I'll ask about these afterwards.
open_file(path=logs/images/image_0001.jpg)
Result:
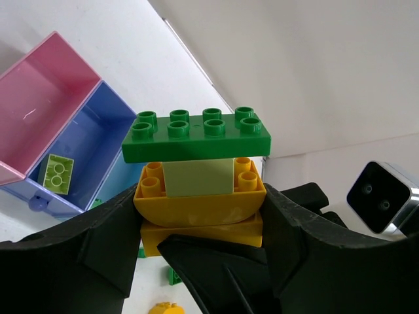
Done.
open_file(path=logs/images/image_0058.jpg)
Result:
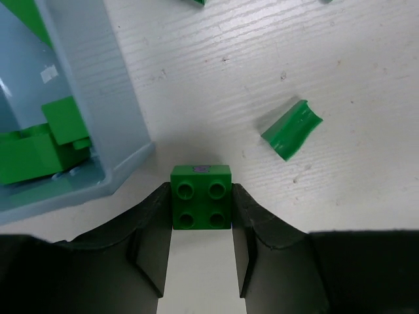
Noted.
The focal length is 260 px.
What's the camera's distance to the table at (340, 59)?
14.4 centimeters
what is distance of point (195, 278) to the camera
17.6 centimeters
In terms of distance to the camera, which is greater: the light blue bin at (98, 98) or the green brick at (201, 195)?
The green brick
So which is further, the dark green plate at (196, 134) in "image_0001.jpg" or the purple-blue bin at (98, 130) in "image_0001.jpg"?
The purple-blue bin
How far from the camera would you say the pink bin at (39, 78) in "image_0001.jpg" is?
34.2 centimeters
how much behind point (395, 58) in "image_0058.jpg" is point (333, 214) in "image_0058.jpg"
2.2 centimeters
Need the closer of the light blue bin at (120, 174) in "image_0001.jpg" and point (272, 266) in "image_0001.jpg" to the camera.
Point (272, 266) in "image_0001.jpg"
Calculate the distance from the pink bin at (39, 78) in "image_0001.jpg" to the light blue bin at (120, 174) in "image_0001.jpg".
17.8 centimeters
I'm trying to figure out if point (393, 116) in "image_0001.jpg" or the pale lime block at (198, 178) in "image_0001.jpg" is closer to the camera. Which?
The pale lime block at (198, 178) in "image_0001.jpg"
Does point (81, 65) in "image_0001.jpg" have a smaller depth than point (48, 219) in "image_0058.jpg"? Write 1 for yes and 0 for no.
0
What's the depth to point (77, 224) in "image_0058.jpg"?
16.5 centimeters
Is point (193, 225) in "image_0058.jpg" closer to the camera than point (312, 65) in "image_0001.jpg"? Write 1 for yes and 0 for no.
1
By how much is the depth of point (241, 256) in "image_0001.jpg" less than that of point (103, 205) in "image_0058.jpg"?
2.7 centimeters
